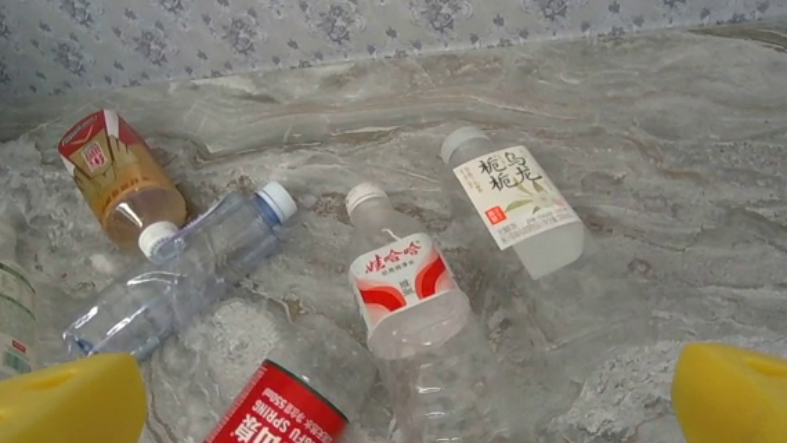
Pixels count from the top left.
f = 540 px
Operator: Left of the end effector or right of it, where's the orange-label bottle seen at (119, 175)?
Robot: Left
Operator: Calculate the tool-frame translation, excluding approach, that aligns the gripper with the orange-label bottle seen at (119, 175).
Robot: 0.232 m to the left and 0.120 m down
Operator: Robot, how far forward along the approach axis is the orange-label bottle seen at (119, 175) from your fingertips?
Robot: 0.328 m
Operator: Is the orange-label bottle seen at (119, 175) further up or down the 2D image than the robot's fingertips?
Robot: Up
